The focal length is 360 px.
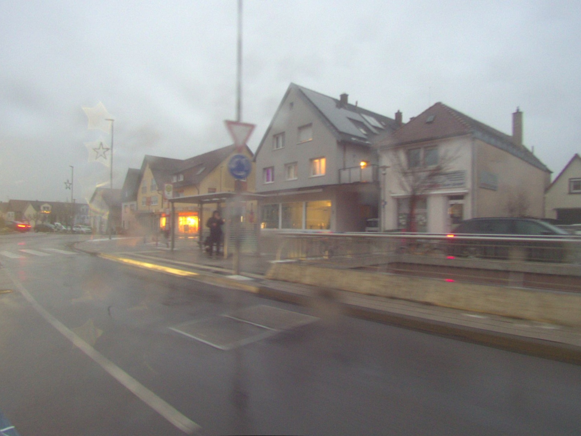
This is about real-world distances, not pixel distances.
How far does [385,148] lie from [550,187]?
16927mm

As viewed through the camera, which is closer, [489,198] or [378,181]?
[489,198]

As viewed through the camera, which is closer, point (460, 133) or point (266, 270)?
point (266, 270)

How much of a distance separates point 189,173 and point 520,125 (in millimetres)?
37316

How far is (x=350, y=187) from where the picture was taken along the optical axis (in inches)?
986

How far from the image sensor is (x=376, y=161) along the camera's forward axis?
29.5 meters

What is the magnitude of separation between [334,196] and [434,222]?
7101 mm

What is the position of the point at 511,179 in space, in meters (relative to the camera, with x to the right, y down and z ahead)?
(14.21, -2.42, 24.47)

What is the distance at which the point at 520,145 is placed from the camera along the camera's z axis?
28371 millimetres

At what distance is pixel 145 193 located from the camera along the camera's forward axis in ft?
191

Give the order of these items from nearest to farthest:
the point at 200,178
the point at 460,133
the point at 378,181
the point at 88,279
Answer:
1. the point at 88,279
2. the point at 460,133
3. the point at 378,181
4. the point at 200,178

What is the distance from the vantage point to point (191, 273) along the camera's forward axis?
905 cm

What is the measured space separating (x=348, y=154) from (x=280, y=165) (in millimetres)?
6438

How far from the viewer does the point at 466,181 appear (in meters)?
20.7

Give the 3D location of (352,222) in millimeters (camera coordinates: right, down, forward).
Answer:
(4529, 346, 27384)

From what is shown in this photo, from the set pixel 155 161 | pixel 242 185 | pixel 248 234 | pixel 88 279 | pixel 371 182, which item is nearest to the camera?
pixel 88 279

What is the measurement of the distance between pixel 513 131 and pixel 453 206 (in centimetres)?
1209

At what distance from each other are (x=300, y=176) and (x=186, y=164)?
3519 cm

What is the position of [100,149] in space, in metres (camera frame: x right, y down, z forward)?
(-13.45, -4.68, 24.67)

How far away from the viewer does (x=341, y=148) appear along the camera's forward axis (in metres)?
26.5

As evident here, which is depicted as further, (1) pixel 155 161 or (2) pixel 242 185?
(1) pixel 155 161

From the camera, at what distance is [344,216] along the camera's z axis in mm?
26828

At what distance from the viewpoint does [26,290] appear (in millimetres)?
7515
